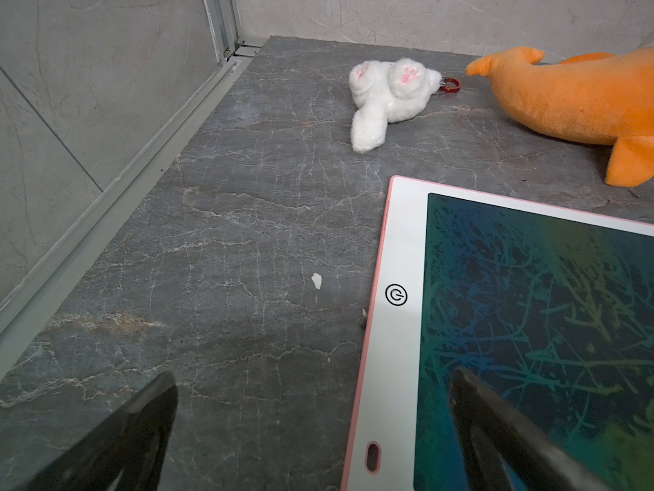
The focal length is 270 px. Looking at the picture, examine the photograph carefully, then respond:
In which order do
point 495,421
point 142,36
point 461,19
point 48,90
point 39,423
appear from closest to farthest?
point 495,421, point 39,423, point 48,90, point 142,36, point 461,19

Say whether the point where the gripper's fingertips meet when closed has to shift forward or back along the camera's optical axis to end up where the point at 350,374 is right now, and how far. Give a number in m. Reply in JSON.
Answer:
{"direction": "forward", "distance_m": 0.048}

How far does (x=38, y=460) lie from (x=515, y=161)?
0.350 meters

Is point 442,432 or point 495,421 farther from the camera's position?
point 442,432

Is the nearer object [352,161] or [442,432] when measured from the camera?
[442,432]

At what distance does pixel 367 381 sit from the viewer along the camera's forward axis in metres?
0.141

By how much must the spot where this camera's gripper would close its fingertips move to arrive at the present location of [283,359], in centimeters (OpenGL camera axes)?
(-1.9, -0.9, -5.1)

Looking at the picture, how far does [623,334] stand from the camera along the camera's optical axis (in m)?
0.158

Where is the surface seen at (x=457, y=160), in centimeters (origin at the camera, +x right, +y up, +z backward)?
(11.0, 6.8, -23.7)

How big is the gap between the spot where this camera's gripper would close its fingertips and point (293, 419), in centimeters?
4.9

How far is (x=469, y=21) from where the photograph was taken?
0.343 m

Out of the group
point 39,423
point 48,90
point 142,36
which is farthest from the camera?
point 142,36

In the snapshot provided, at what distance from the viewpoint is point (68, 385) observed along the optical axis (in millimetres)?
137

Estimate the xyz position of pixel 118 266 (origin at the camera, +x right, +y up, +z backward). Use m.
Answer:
(-0.139, -0.013, -0.176)

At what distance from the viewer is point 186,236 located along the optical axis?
0.189m

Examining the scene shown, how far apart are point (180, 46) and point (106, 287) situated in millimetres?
318

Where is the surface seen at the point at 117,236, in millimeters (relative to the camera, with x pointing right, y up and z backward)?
(-151, 6, -189)

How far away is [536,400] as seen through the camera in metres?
0.139

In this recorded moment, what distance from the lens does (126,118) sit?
0.942 ft

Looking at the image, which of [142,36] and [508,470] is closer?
[508,470]

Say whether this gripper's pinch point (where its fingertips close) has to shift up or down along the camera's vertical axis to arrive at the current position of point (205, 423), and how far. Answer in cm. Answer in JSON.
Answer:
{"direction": "down", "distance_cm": 3.2}

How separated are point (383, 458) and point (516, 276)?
126mm

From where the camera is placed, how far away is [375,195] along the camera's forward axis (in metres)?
0.213

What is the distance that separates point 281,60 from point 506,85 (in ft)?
0.825

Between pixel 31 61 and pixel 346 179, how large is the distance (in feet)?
0.855

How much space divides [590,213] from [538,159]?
2.28 inches

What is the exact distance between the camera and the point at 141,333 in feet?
0.501
